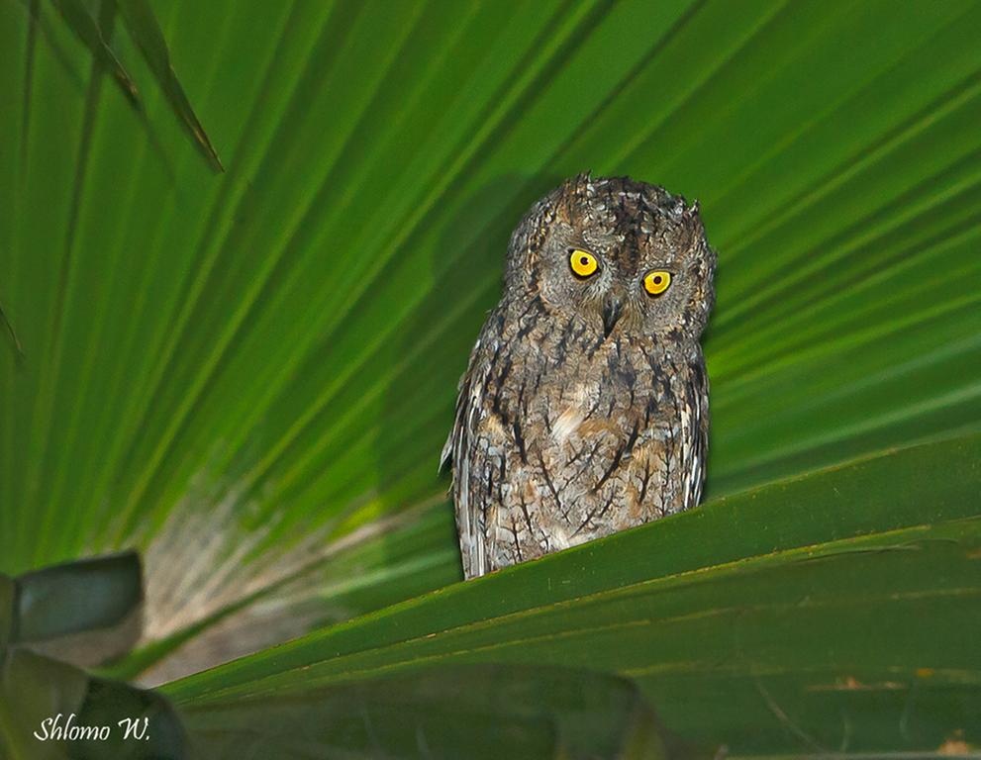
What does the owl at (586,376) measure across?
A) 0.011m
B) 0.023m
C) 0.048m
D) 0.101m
D) 0.101m

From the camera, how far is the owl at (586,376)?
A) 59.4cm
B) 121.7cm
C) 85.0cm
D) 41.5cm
A) 59.4cm

